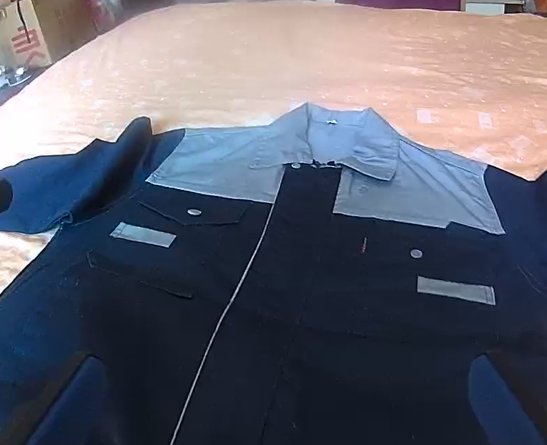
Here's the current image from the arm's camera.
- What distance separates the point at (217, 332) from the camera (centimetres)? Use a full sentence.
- The point at (217, 332) is at a depth of 34.5 centimetres.
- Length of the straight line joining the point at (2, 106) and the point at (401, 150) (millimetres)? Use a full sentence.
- A straight line from the point at (2, 106) to the point at (401, 150) would be 877 millimetres long.
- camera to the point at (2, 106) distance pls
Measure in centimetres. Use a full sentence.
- The point at (2, 106) appears at a camera distance of 83.5 centimetres.
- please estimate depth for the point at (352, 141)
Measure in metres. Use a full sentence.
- The point at (352, 141) sits 0.568 metres from the camera.
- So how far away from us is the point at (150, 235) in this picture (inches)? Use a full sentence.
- In camera coordinates, the point at (150, 235) has a depth of 17.7 inches.
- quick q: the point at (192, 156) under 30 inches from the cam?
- Yes.
